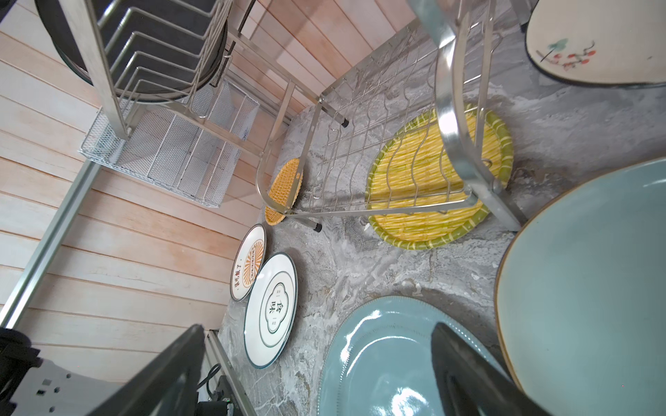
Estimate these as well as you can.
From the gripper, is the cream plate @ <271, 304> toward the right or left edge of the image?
left
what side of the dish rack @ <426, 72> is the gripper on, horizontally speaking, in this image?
left
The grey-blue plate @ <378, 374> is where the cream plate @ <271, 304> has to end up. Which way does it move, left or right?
right
